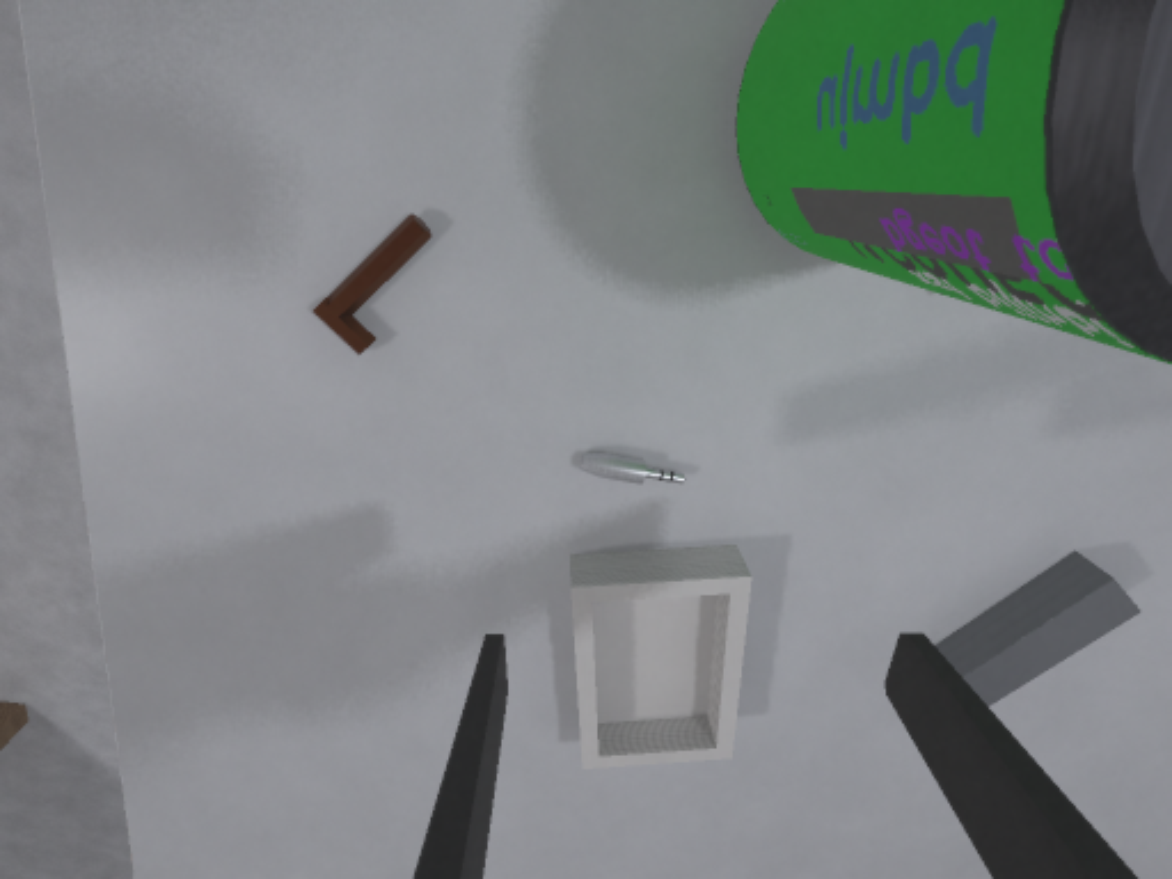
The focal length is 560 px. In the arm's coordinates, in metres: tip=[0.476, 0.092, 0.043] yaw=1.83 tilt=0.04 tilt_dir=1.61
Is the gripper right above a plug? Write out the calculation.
Plug: at (626, 468)
Where the gripper would land: (645, 475)
Error right in the picture: about -0.007 m
Error up in the picture: about 0.007 m
Picture right, in the arm's axes = (cos(yaw), sin(yaw)) = (cos(1.83), sin(1.83)) = (-0.256, 0.967)
Picture up, in the arm's axes = (-sin(yaw), cos(yaw)) = (-0.967, -0.256)
Move = error right * picture right + error up * picture up = -0.007 * (-0.256, 0.967) + 0.007 * (-0.967, -0.256) = (-0.005, -0.009) m
Target = tip + move = (0.476, 0.092) + (-0.005, -0.009) = (0.471, 0.083) m
Length of the move = sqrt((-0.005)^2 + (-0.009)^2) = 0.010 m
Lined up (within 0.02 m)? 0.010 < 0.02, so yes
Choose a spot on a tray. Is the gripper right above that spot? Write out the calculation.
Tray: at (658, 653)
Where the gripper would land: (645, 475)
Error right in the picture: about 0.009 m
Error up in the picture: about -0.078 m
Picture right, in the arm's axes = (cos(yaw), sin(yaw)) = (cos(1.83), sin(1.83)) = (-0.256, 0.967)
Picture up, in the arm's axes = (-sin(yaw), cos(yaw)) = (-0.967, -0.256)
Move = error right * picture right + error up * picture up = 0.009 * (-0.256, 0.967) + (-0.078) * (-0.967, -0.256) = (0.073, 0.029) m
Target = tip + move = (0.476, 0.092) + (0.073, 0.029) = (0.549, 0.121) m
Length of the move = sqrt(0.073^2 + 0.029^2) = 0.079 m
Lined up (within 0.02 m)? 0.079 >= 0.02, so no
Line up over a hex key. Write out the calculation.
Hex key: at (369, 282)
Where the gripper would land: (645, 475)
Error right in the picture: about -0.079 m
Error up in the picture: about 0.064 m
Picture right, in the arm's axes = (cos(yaw), sin(yaw)) = (cos(1.83), sin(1.83)) = (-0.256, 0.967)
Picture up, in the arm's axes = (-sin(yaw), cos(yaw)) = (-0.967, -0.256)
Move = error right * picture right + error up * picture up = -0.079 * (-0.256, 0.967) + 0.064 * (-0.967, -0.256) = (-0.042, -0.093) m
Target = tip + move = (0.476, 0.092) + (-0.042, -0.093) = (0.434, -0.001) m
Length of the move = sqrt((-0.042)^2 + (-0.093)^2) = 0.102 m
Already lined up (within 0.02 m)? 0.102 >= 0.02, so no
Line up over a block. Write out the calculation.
Block: at (1038, 628)
Where the gripper would land: (645, 475)
Error right in the picture: about 0.145 m
Error up in the picture: about -0.057 m
Picture right, in the arm's axes = (cos(yaw), sin(yaw)) = (cos(1.83), sin(1.83)) = (-0.256, 0.967)
Picture up, in the arm's axes = (-sin(yaw), cos(yaw)) = (-0.967, -0.256)
Move = error right * picture right + error up * picture up = 0.145 * (-0.256, 0.967) + (-0.057) * (-0.967, -0.256) = (0.018, 0.155) m
Target = tip + move = (0.476, 0.092) + (0.018, 0.155) = (0.494, 0.247) m
Length of the move = sqrt(0.018^2 + 0.155^2) = 0.156 m
Already lined up (within 0.02 m)? 0.156 >= 0.02, so no
